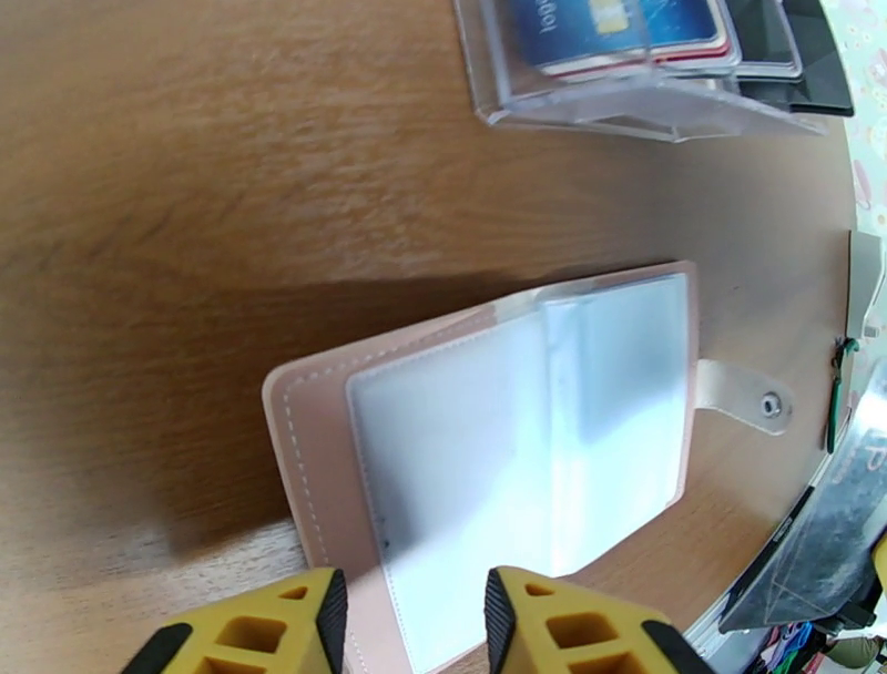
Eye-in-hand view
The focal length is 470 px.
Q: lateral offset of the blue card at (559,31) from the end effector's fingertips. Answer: 0.031 m to the right.
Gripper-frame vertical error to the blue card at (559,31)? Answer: 0.112 m up.
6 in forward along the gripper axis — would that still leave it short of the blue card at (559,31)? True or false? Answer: False.
